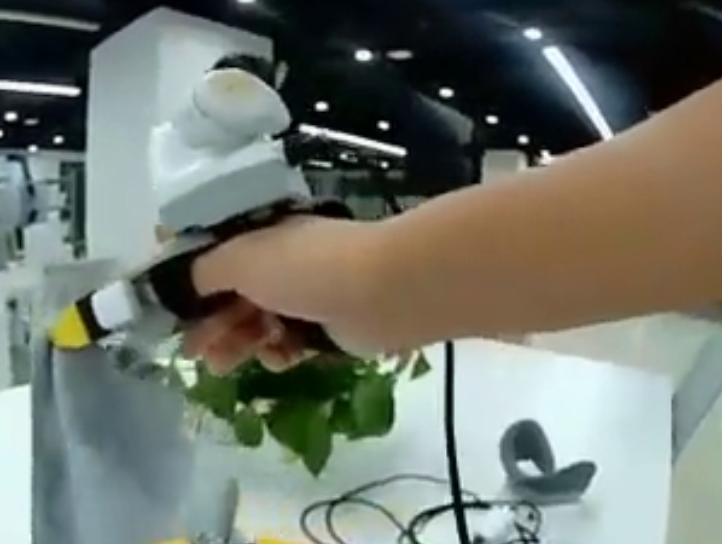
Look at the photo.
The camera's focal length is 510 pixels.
The grey towel at column 92, row 448 is at a depth of twenty-seven centimetres.
The surface at column 235, row 3 is at a depth of three hundred forty-two centimetres.
The surface at column 556, row 211 is at a depth of sixteen centimetres.
The surface at column 542, row 39 is at a depth of three hundred eighty-four centimetres.
The surface at column 346, row 71 is at a depth of four hundred seventy-one centimetres.
The surface at column 455, row 298 is at a depth of eighteen centimetres.
With the surface at column 162, row 146 set to zero depth, the surface at column 22, row 37 sits at three hundred twenty-two centimetres.
The grey towel at column 92, row 448 lies at a distance from the surface at column 556, row 211 of about twenty-eight centimetres.
